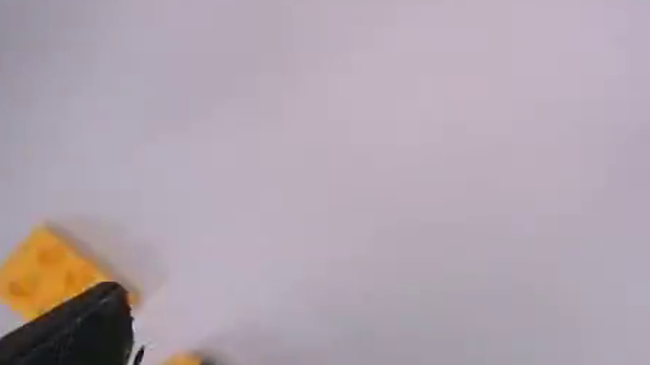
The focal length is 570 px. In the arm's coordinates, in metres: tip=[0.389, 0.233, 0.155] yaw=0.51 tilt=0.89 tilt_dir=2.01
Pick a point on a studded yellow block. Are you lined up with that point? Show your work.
Studded yellow block: pixel (43, 273)
Spot straight below the gripper: (369, 347)
Offset right in the picture ≈ -0.146 m
Offset up in the picture ≈ 0.029 m
Picture right, in the arm's axes = (cos(yaw), sin(yaw)) = (cos(0.51), sin(0.51)) = (0.873, 0.488)
Picture up, in the arm's axes = (-sin(yaw), cos(yaw)) = (-0.488, 0.873)
Move = offset right × picture right + offset up × picture up = -0.146 × (0.873, 0.488) + 0.029 × (-0.488, 0.873) = (-0.142, -0.046) m
New position = tip + move = (0.389, 0.233) + (-0.142, -0.046) = (0.247, 0.187) m
Distance to move = √((-0.142)² + (-0.046)²) = 0.149 m
Lined up (within 0.02 m)? 0.149 ≥ 0.02, so no
